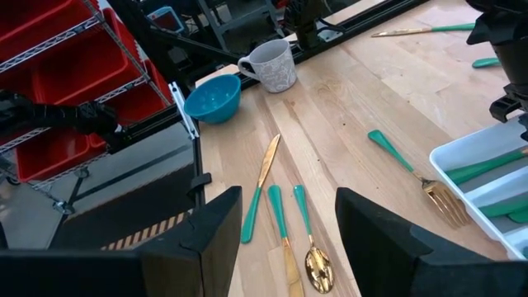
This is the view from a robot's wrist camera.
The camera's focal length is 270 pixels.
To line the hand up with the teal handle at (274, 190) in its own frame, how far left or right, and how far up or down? 0.7 cm to the right, 17.3 cm down
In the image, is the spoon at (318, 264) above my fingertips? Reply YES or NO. NO
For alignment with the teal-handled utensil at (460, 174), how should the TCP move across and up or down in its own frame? 25.3 cm to the right, 10.0 cm down
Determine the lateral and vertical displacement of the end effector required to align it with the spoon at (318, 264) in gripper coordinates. 6.1 cm to the right, 21.1 cm down
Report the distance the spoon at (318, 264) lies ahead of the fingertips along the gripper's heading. 18.2 cm
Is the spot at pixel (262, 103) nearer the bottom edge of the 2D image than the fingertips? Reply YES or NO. NO
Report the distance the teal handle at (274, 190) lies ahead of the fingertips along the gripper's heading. 31.3 cm
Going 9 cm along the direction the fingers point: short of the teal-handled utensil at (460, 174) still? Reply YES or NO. YES
